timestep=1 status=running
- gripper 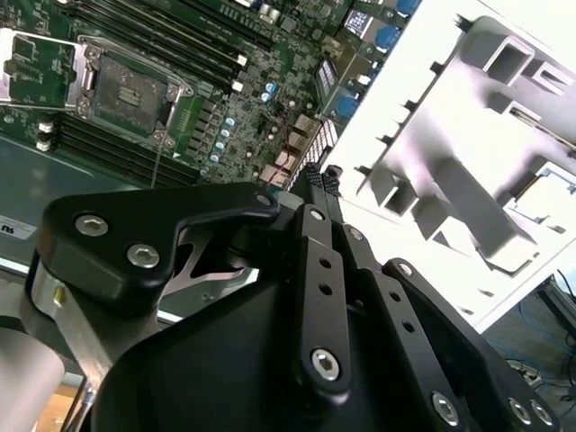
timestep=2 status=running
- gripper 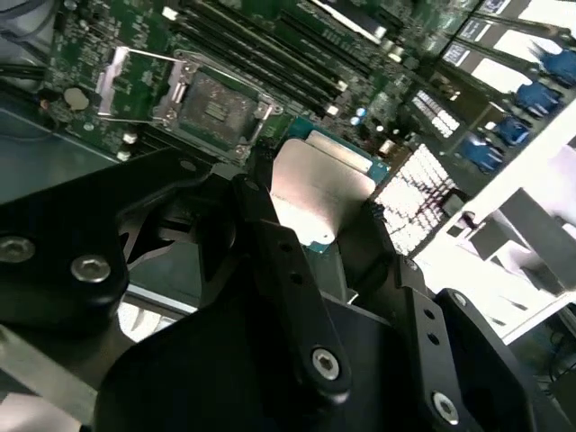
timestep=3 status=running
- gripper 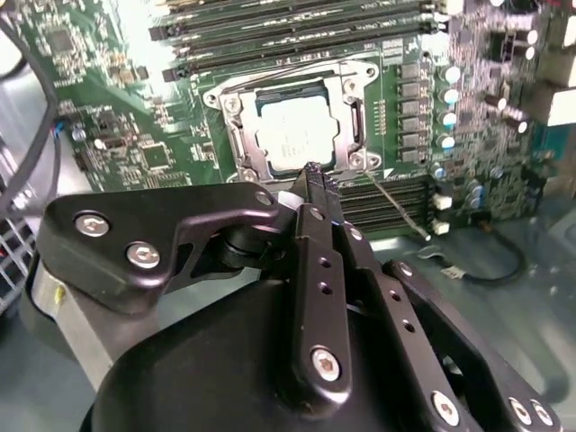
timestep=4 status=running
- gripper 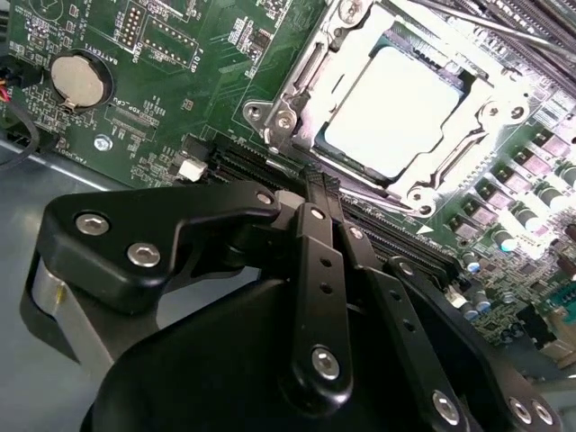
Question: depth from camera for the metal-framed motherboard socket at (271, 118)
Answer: 14.7 cm

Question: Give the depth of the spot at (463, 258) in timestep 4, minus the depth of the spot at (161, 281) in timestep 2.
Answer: -7.1 cm

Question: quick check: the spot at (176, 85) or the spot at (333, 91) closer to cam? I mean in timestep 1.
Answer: The spot at (333, 91)

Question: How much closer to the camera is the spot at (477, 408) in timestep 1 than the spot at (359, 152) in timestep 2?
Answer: 6.0 cm

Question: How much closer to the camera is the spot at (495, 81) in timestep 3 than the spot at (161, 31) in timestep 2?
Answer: 8.0 cm

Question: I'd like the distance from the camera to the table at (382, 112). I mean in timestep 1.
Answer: 35.1 cm

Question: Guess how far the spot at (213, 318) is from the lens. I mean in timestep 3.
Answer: 7.0 cm

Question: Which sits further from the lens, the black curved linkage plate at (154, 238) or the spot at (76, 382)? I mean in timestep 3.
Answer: The spot at (76, 382)

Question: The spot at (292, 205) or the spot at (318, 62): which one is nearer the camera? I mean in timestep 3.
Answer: The spot at (292, 205)

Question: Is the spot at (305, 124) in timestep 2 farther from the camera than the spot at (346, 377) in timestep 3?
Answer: Yes

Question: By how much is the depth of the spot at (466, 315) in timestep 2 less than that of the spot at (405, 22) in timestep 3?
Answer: 8.7 cm

